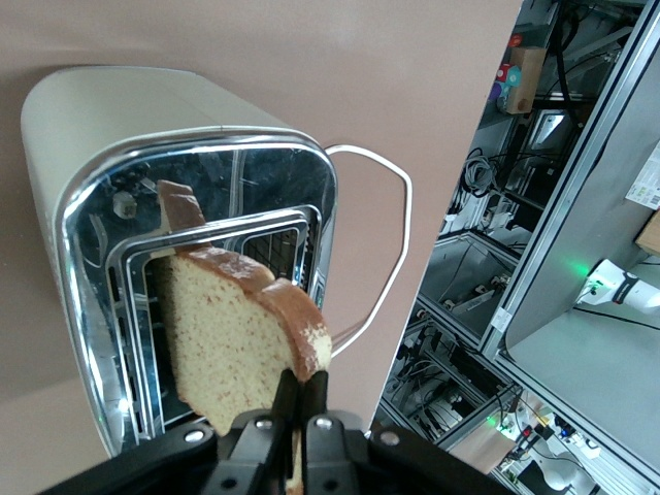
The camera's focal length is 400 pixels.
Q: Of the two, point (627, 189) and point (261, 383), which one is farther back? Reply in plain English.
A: It's point (627, 189).
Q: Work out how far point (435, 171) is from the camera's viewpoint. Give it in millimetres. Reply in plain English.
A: Around 604 mm.
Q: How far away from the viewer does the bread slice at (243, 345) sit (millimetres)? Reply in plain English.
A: Its depth is about 172 mm.
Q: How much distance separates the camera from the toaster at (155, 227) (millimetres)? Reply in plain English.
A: Depth: 183 mm.
